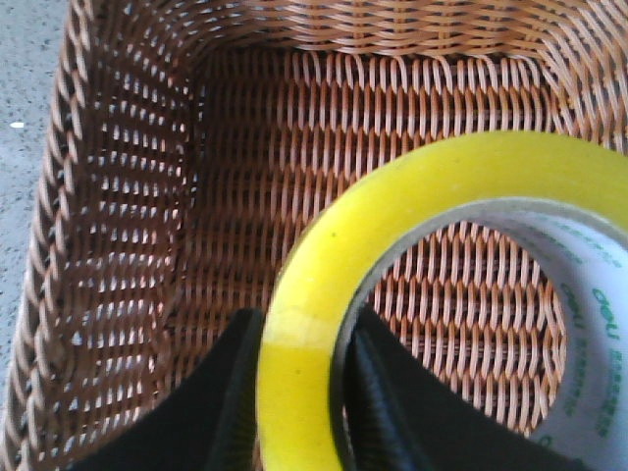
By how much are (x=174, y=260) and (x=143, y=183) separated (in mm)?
41

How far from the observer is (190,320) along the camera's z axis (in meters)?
0.236

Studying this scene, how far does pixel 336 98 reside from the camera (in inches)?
9.62

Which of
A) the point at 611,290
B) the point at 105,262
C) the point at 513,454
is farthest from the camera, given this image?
the point at 105,262

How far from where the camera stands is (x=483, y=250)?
232 millimetres

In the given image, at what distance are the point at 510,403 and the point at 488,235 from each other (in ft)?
0.257

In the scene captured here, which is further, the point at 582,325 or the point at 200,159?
the point at 200,159

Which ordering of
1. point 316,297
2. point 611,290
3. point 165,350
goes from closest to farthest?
point 316,297, point 611,290, point 165,350

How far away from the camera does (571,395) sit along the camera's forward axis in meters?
0.132

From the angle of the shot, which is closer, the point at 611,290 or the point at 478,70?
the point at 611,290

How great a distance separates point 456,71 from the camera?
24.0cm

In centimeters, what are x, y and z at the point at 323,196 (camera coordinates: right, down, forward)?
(0.4, -0.9, 23.9)

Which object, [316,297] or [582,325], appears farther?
[582,325]

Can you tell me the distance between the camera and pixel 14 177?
26.4cm

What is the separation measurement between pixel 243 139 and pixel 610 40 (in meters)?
0.169

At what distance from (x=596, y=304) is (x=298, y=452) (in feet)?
0.275

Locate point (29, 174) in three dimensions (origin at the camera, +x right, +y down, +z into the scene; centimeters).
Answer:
(-15.4, -2.2, 26.3)

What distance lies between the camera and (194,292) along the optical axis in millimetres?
238

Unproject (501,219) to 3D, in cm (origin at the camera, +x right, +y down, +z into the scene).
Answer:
(4.4, 0.1, 11.3)

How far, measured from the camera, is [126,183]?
0.708ft

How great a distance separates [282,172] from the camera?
24.4cm

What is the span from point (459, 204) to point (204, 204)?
0.173 metres
